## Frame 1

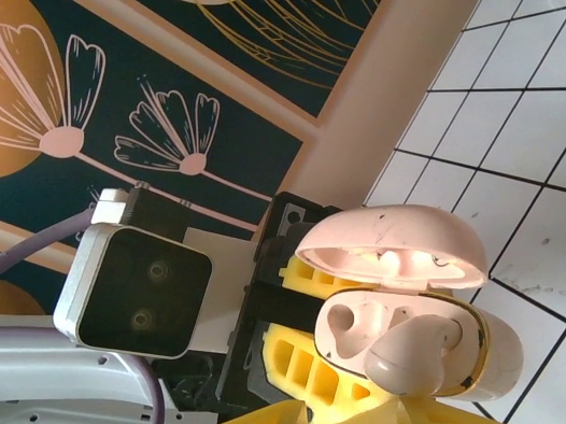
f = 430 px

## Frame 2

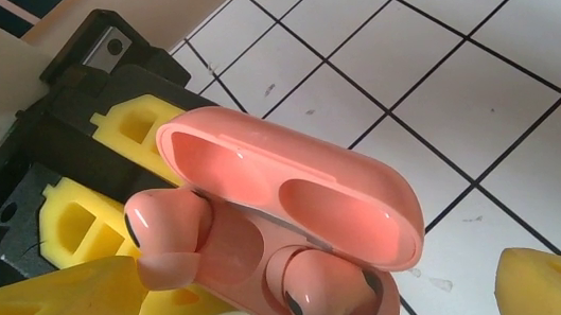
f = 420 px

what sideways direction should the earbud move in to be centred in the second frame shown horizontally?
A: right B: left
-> A
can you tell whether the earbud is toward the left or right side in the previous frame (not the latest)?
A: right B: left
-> A
